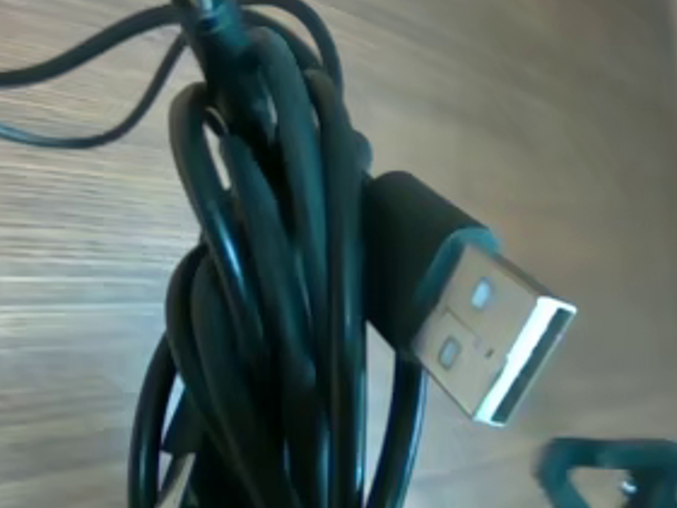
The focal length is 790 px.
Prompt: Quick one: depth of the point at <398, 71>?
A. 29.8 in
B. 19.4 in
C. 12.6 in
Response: B

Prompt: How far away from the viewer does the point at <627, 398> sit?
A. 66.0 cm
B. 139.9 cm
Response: A

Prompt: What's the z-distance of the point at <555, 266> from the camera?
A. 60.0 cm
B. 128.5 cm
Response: A

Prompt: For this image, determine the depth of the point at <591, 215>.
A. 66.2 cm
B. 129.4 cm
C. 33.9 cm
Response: A

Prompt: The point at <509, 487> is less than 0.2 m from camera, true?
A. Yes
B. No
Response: B

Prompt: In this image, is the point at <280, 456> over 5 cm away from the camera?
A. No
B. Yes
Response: B

